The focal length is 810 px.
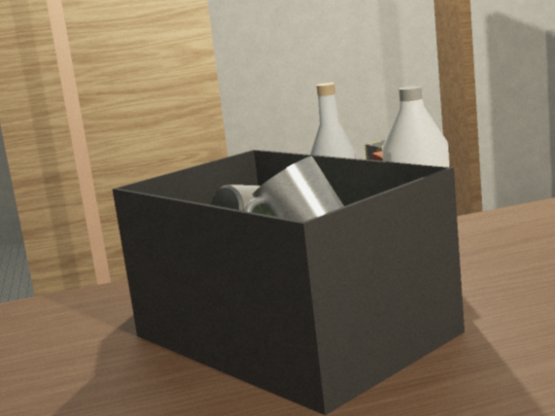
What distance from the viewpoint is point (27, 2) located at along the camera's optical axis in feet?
9.073

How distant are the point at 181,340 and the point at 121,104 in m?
1.967

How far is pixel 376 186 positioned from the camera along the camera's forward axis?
1097 millimetres

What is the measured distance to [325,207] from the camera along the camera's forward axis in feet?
3.271

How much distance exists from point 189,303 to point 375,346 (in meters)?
0.253

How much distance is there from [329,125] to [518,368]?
21.02 inches

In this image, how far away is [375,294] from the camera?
0.926 meters

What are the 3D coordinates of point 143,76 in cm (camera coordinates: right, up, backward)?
(-48.3, 47.5, -291.6)

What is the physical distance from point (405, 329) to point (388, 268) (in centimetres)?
8.7

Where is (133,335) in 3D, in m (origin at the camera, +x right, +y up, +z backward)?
(-0.208, -0.185, -1.174)

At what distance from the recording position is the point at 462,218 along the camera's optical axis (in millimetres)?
1546

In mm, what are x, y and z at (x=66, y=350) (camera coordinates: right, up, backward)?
(-299, -202, -1151)

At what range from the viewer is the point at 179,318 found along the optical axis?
3.509 feet

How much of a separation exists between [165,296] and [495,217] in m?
0.722

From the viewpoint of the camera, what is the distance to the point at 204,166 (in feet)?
3.973

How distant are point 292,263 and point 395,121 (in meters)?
0.311

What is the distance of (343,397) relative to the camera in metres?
0.908

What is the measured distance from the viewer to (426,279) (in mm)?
987
